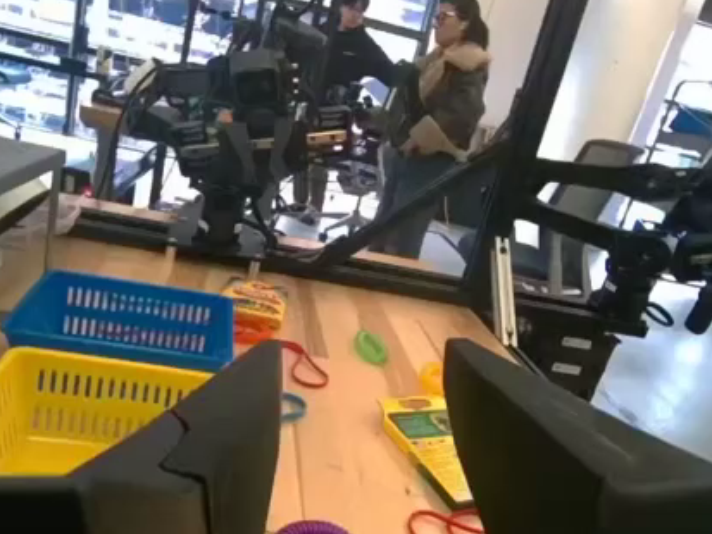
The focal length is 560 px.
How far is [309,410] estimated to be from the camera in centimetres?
45.2

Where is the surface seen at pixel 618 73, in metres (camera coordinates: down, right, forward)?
(-1.421, 1.911, 4.188)

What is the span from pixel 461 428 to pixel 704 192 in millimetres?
809

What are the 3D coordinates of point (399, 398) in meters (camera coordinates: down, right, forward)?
(0.113, 0.036, 0.484)

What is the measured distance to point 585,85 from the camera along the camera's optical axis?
4.25 metres

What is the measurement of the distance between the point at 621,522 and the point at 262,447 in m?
0.05

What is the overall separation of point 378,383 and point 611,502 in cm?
47.6

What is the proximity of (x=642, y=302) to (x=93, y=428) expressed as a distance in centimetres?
77.9

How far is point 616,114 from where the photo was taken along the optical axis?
13.963 ft

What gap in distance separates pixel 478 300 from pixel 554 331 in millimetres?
134

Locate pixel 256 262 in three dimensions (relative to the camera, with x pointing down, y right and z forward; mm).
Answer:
(-5, -129, 711)

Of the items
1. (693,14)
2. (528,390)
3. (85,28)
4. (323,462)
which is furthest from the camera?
(693,14)

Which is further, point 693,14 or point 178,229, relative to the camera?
point 693,14

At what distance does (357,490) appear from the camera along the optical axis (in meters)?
0.38

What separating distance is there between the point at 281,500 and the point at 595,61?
456.9 cm

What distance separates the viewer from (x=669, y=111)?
429.4 centimetres

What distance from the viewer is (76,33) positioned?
3.32 metres

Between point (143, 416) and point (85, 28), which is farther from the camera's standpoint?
point (85, 28)

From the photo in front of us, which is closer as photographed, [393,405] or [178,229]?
[393,405]

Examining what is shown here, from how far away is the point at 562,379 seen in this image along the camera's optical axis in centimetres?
85.7

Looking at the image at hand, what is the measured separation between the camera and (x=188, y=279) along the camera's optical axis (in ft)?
2.10

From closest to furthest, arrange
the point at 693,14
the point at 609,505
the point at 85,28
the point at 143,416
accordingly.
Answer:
the point at 609,505, the point at 143,416, the point at 85,28, the point at 693,14

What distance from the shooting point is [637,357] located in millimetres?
3482
